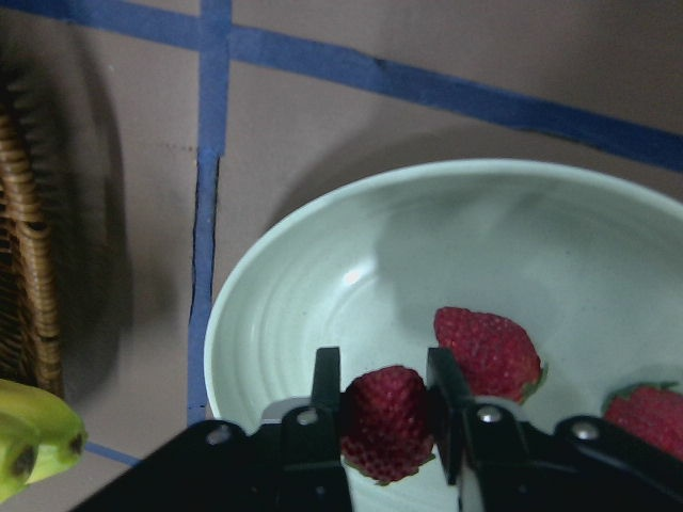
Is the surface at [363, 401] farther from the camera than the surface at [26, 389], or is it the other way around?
The surface at [26, 389]
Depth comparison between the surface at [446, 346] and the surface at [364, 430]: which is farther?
The surface at [446, 346]
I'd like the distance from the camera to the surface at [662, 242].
136 millimeters
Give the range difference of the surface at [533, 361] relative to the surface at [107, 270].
-52 millimeters
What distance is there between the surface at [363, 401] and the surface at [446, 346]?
37 millimeters
